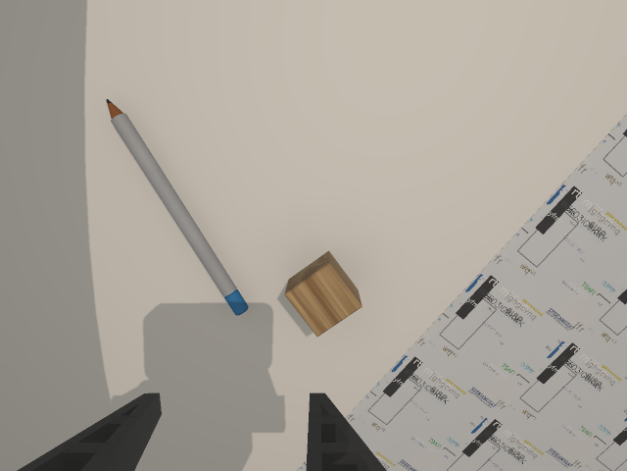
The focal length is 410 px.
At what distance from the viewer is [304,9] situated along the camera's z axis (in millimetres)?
209

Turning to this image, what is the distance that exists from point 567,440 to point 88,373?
0.298m

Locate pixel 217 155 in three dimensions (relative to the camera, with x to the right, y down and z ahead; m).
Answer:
(-0.052, -0.044, 0.224)

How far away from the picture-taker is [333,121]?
0.219 metres

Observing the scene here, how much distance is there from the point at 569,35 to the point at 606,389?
20.2cm

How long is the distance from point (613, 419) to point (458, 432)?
0.094 m

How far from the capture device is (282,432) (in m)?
0.256

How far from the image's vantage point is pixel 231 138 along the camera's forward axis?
0.729 ft

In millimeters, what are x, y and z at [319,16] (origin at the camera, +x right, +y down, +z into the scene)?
(3, -112, 209)

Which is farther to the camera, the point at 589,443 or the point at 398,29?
the point at 589,443

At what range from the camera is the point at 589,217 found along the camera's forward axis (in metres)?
0.225

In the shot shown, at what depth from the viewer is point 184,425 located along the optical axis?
0.257 metres

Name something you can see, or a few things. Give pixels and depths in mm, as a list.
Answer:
- cube (322, 293): 208 mm
- pen (176, 209): 222 mm

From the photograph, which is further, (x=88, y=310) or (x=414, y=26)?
(x=88, y=310)

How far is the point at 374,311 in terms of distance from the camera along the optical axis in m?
0.239

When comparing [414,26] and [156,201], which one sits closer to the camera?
[414,26]

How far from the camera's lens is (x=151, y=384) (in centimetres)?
25.2

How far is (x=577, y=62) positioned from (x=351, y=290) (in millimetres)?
166
